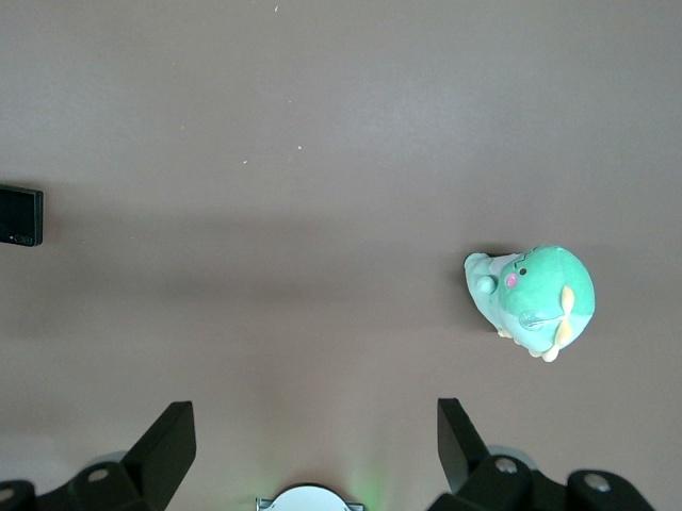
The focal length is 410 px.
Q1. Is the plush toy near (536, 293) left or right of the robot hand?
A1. right

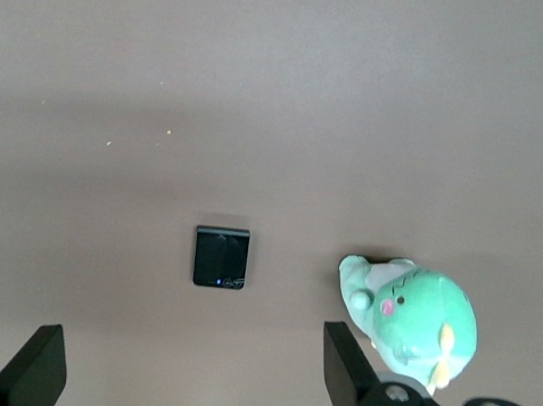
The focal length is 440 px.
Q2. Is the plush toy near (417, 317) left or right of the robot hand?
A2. right

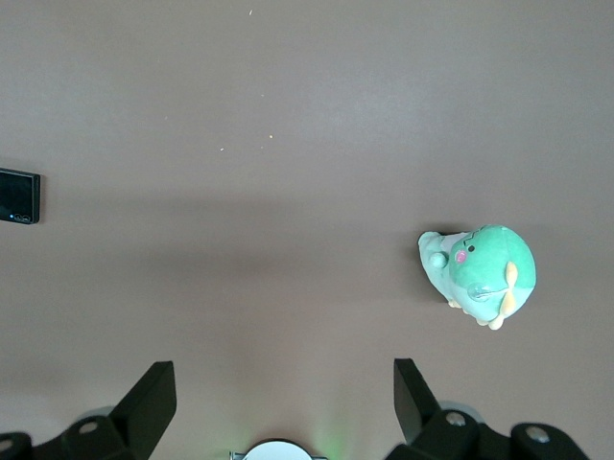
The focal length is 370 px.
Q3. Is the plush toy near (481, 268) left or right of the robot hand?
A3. right

